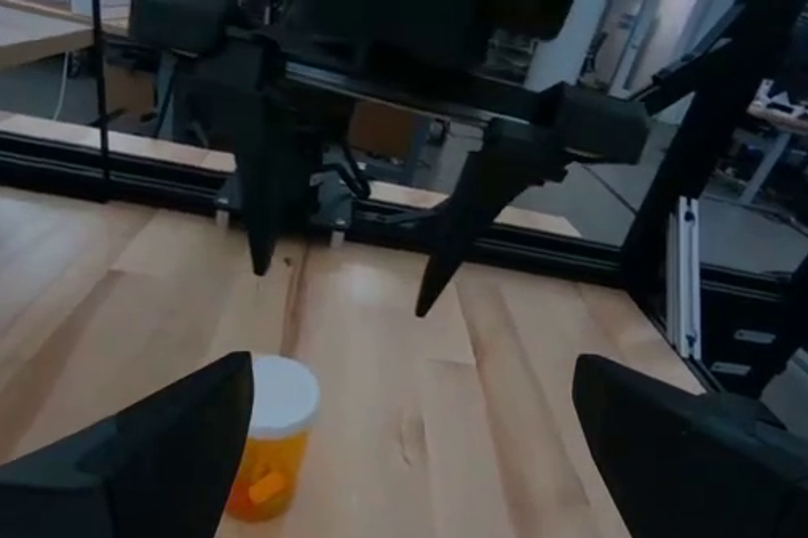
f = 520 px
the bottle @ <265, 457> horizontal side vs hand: left
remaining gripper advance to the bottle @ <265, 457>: 8.2 centimeters
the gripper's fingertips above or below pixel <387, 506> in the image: above
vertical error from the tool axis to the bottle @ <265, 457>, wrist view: 8.3 centimeters down
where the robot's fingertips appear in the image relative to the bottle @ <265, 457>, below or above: above
